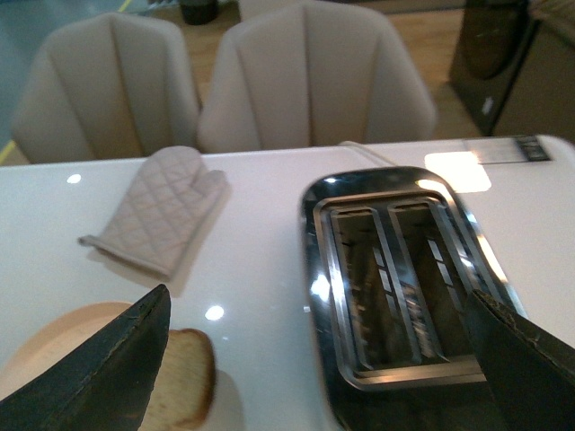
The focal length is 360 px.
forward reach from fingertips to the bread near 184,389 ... 14.5 cm
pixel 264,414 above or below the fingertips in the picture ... below
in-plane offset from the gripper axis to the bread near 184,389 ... 11.1 cm left, 25.3 cm down
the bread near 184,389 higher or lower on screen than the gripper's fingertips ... lower
